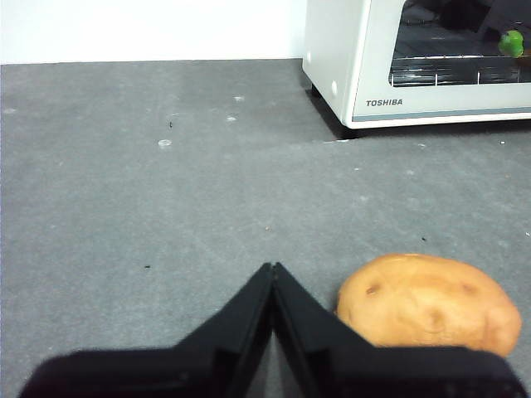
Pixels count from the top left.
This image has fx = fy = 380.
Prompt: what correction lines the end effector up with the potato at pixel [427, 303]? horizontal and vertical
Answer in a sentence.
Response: You'd go 7.8 cm right and 4.6 cm down.

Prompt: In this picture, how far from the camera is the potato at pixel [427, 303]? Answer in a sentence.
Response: It's about 19.3 cm away.

